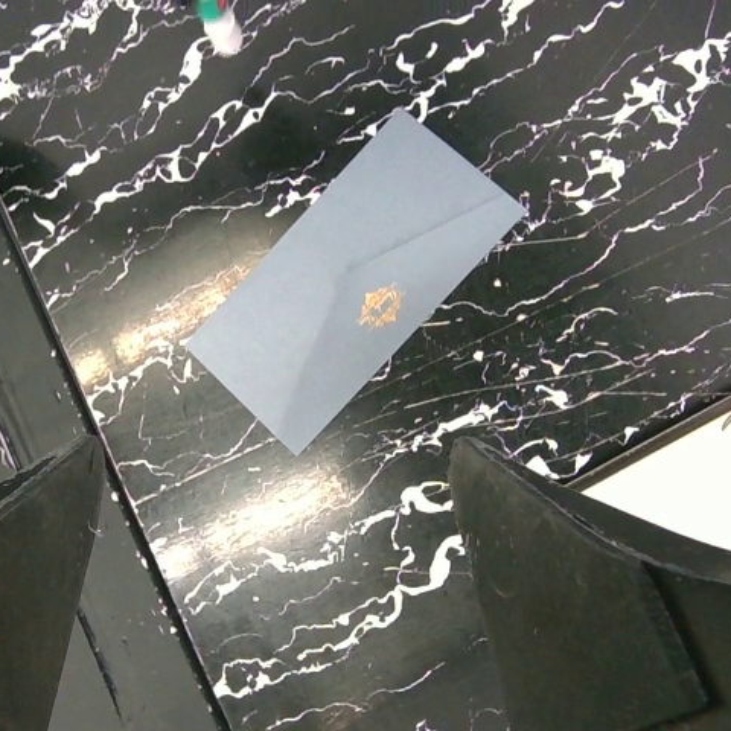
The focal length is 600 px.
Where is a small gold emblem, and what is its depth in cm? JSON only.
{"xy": [384, 303], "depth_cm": 39.4}
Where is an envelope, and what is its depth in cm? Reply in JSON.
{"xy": [410, 217], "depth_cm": 39.4}
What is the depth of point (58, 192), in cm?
44.2
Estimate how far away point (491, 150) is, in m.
0.392
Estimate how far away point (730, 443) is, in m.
0.355
